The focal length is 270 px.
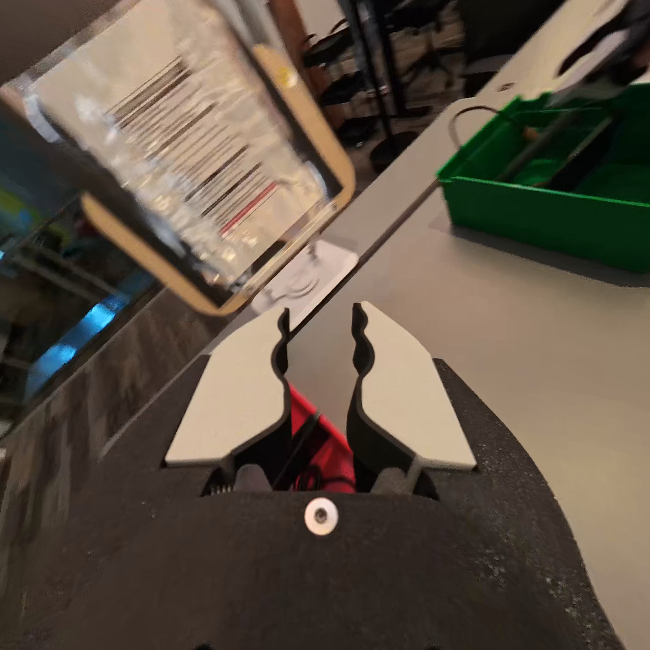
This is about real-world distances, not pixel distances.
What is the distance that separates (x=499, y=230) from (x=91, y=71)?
0.562m

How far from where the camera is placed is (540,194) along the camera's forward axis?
1.098 feet

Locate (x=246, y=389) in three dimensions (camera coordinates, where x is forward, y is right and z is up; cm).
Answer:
(8.0, -2.3, -1.9)

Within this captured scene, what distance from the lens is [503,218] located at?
40.7 cm

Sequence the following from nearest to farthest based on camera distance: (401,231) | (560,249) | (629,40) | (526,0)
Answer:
(629,40)
(560,249)
(401,231)
(526,0)

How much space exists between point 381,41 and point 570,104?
232.2 centimetres

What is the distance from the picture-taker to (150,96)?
323 millimetres

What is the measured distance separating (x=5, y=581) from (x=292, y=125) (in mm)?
2619

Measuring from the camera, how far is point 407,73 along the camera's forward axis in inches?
101.34

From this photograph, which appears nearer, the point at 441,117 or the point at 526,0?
the point at 441,117

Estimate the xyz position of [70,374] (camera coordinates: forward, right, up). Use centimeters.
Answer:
(249.8, -233.4, -45.4)

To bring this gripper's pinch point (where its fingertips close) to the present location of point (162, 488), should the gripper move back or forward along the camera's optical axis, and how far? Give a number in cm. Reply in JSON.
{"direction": "back", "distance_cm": 8.8}

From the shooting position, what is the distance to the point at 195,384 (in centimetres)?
8.1

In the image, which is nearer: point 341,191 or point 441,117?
point 341,191

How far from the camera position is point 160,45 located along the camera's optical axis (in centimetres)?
31.5

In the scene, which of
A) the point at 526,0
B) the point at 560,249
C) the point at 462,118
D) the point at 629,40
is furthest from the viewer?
the point at 526,0

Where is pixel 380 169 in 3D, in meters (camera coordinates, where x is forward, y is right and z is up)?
(1.996, 0.405, 1.136)

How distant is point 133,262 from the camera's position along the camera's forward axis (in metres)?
3.356

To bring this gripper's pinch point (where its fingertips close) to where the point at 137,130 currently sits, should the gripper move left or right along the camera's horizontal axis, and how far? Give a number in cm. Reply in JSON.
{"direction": "left", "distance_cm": 22.3}

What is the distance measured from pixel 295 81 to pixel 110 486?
507mm

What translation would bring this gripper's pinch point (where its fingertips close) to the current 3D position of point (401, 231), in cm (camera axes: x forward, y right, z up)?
(40.2, 15.4, 17.8)

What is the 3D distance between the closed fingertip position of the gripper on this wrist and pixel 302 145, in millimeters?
377

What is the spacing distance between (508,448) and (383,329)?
5.4cm

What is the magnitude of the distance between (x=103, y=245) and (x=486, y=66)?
5.053 m

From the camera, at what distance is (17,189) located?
12.269 ft

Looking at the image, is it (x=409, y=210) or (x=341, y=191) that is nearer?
(x=341, y=191)

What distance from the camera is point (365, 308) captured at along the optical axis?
0.399 ft
